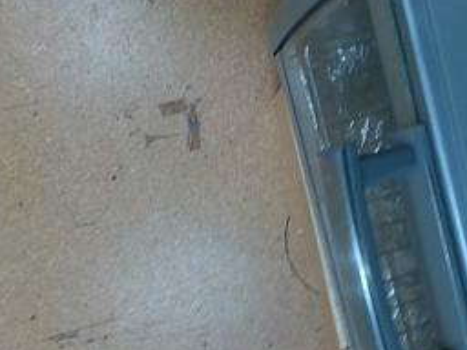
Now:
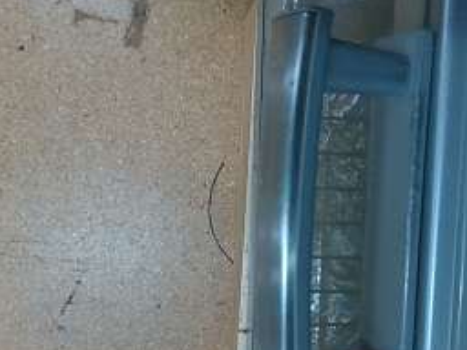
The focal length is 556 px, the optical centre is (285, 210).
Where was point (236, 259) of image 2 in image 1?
[321, 290]
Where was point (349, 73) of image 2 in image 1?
[376, 173]
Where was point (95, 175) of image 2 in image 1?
[195, 257]
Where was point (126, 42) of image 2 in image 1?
[190, 148]
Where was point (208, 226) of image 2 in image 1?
[291, 270]
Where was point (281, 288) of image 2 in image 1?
[373, 326]
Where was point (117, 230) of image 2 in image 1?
[223, 294]
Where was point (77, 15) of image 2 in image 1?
[147, 139]
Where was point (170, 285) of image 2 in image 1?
[275, 326]
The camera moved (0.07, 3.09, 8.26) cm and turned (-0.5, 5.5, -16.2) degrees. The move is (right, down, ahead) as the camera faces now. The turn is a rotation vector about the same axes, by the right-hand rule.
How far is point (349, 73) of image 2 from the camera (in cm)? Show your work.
In image 1: (376, 173)
Lens distortion: small
Without the rotation = (376, 173) rotated by (0.5, -5.5, 16.2) degrees = (330, 188)
Shift in y = 188 - 73 = 115 px
Pixels from centre = 188 - 210 = -22 px
Depth = (focal length * move down - pixels from centre * move ahead) / shift = (556 * 3.09 - (-22) * 8.26) / 115 = (1718.04 - (-181.72)) / 115 = 1899.76 / 115 = 16.5 cm
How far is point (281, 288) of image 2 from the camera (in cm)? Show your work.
In image 1: (373, 326)
Lens distortion: small
Without the rotation = (373, 326) rotated by (0.5, -5.5, 16.2) degrees = (285, 332)
Shift in y = 332 - 288 = 44 px
Pixels from centre = 332 - 210 = 122 px
Depth = (focal length * move down - pixels from centre * move ahead) / shift = (556 * 3.09 - 122 * 8.26) / 44 = (1718.04 - 1007.72) / 44 = 710.32 / 44 = 16.1 cm
